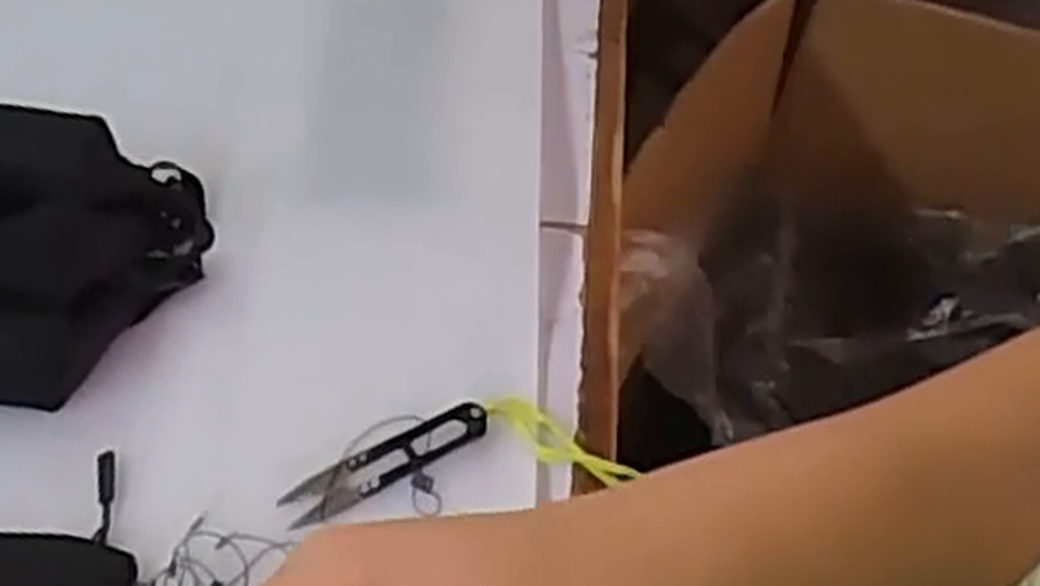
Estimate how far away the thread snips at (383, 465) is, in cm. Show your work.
Endpoints: (281, 506), (480, 402)
True size: about 10.6 cm
Size in pixels = sqrt((480 - 281)^2 + (506 - 402)^2) = 225 px
Focal length: about 1250 px
Depth = focal length * true size / size in pixels = 1250 * 10.6 / 225 = 58.9 cm
